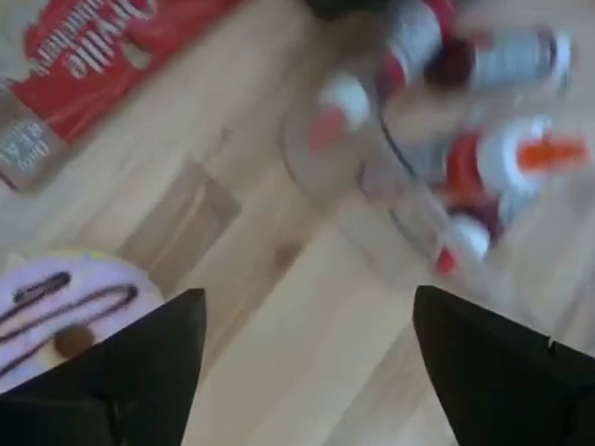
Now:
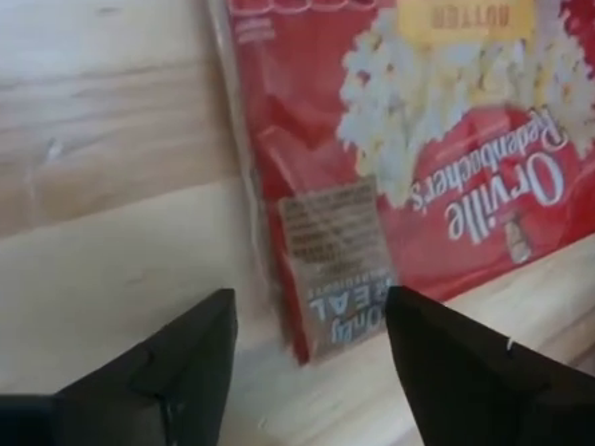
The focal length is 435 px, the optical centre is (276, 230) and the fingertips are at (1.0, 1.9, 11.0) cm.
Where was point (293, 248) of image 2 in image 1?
out of view
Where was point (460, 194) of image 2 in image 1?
[73, 47]
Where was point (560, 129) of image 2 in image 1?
out of view
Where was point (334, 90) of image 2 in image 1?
out of view
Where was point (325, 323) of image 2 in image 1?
[13, 164]
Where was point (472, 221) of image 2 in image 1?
[91, 59]
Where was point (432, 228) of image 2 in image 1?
[59, 79]
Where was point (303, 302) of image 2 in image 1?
out of view
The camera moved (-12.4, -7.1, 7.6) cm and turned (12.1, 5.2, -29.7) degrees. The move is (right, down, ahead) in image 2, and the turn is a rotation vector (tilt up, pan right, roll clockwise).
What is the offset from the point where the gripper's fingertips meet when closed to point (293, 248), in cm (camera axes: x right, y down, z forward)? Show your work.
Match in image 1: out of view, so can't triangulate
Depth by eye: about 10.9 cm
Right of the camera = (x - centre x) * depth / focal length = (293 - 276) * 10.9 / 435 = 0.4 cm
Down from the camera = (y - centre y) * depth / focal length = (248 - 230) * 10.9 / 435 = 0.5 cm
Offset = (right, down, depth) - fingertips = (0.4, 0.5, 10.9) - (1.0, 1.9, 11.0) = (-0.6, -1.4, -0.1) cm
Would closing now pinch that exact spot? maybe
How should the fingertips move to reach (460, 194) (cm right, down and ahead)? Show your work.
Match in image 1: (73, 47)
Lens distortion: small
Without the rotation = (73, 47) rotated by (-12.1, -5.2, 29.7) degrees = (135, 59)
Shift in x = 135 - 460 = -325 px
Pixels from centre = 135 - 276 = -141 px
Depth = (focal length * move right - pixels from centre * move ahead) / shift = (435 * (-12.4) - (-141) * 7.6) / (-325) = (-5394 - (-1071.6)) / (-325) = -4322.4 / (-325) = 13.3 cm
Right of the camera = (x - centre x) * depth / focal length = (460 - 276) * 13.3 / 435 = 5.6 cm
Down from the camera = (y - centre y) * depth / focal length = (194 - 230) * 13.3 / 435 = -1.1 cm
Offset = (right, down, depth) - fingertips = (5.6, -1.1, 13.3) - (1.0, 1.9, 11.0) = (4.6, -3.0, 2.3) cm
Would closing now pinch that exact spot? no
